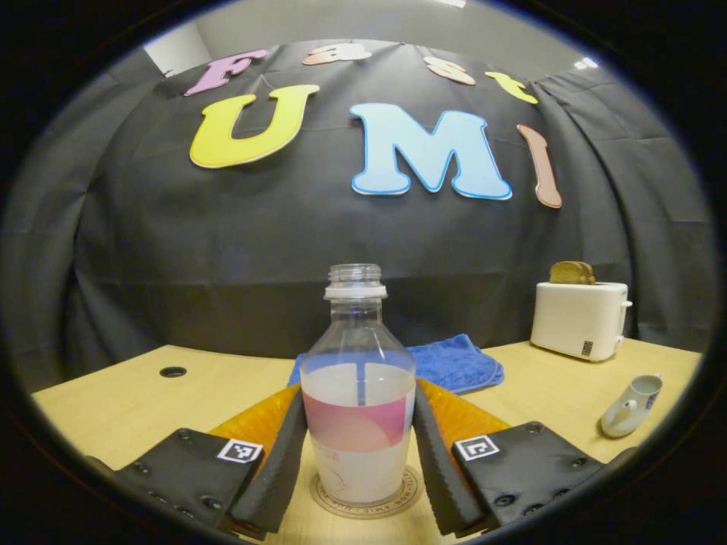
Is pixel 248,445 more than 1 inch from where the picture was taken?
Yes.
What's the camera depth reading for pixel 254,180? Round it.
18 inches.
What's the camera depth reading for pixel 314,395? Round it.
4 inches.
